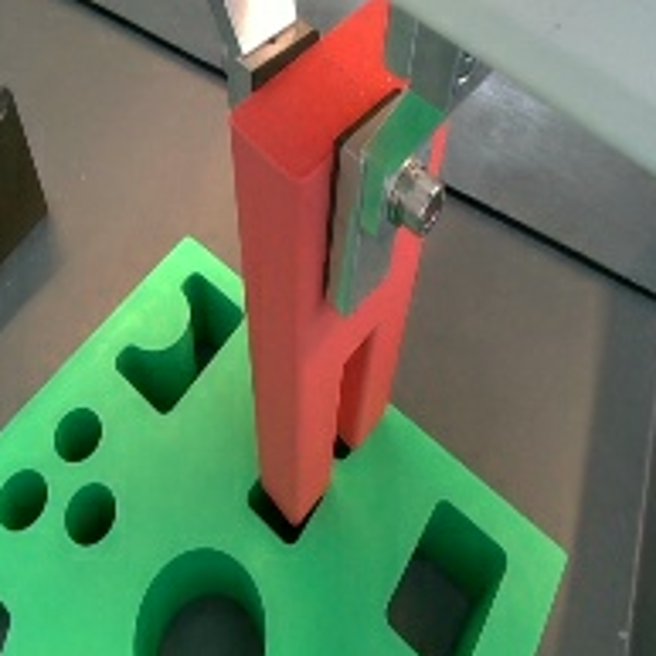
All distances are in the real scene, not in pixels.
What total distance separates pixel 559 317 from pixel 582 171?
0.084m

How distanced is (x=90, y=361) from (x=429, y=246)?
0.240 m

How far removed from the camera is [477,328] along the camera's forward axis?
359 millimetres

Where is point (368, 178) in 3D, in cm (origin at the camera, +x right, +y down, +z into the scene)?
(0.8, -2.3, 11.2)

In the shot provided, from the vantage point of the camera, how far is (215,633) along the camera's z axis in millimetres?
251

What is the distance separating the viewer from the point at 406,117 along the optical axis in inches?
4.58

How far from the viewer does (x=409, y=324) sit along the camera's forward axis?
0.355 m

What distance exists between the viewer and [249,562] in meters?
0.222

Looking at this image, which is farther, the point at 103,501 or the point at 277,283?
the point at 103,501

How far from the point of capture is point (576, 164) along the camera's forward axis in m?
0.393

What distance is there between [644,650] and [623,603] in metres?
0.021

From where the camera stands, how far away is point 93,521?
241mm

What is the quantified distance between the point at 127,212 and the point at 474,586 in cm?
29.0

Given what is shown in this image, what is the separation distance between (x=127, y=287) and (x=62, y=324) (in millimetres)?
45

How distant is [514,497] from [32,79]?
443mm

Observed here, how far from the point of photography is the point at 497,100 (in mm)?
403

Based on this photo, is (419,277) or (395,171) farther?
(419,277)

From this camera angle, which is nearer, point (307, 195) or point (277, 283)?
point (307, 195)

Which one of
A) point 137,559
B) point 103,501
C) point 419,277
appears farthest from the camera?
point 419,277

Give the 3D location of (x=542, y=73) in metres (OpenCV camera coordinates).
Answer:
(0.027, -0.025, 0.072)

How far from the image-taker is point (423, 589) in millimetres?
274

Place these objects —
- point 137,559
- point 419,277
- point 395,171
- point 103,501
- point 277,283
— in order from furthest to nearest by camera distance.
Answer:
point 419,277
point 103,501
point 137,559
point 277,283
point 395,171

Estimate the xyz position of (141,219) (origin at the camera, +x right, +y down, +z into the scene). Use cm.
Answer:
(-13.4, -5.9, 37.3)
